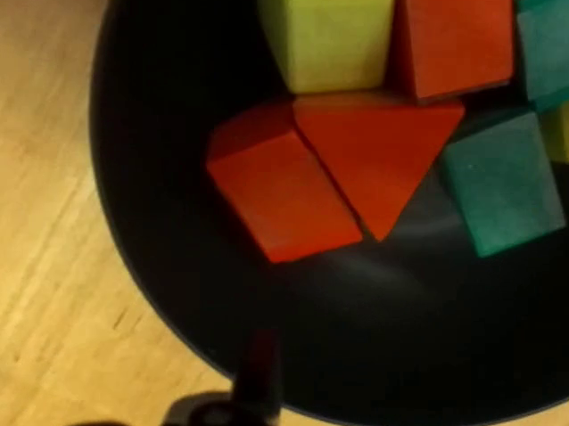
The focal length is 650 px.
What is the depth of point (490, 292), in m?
0.23
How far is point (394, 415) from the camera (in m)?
0.20
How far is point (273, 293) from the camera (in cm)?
21.7
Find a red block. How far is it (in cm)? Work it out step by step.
Location: (265, 169)
Edges: (237, 116), (313, 253)
Apparent size = √((313 − 237)² + (253 − 116)²) = 157 px
True size ≈ 4.6 cm
Distance from the camera = focal length × true size / apparent size = 650 × 4.6 / 157 = 19.0 cm
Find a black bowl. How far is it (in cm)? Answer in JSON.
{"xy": [443, 340], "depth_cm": 22.2}
